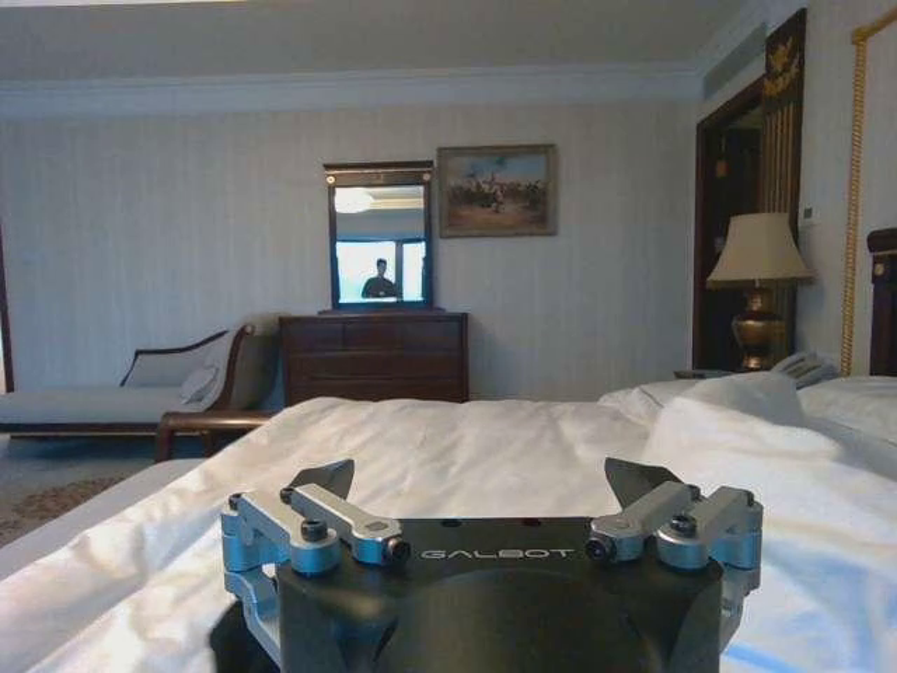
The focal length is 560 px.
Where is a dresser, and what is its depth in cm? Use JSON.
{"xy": [356, 356], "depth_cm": 336.5}
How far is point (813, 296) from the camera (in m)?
2.44
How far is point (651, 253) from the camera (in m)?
3.75
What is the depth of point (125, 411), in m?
3.17
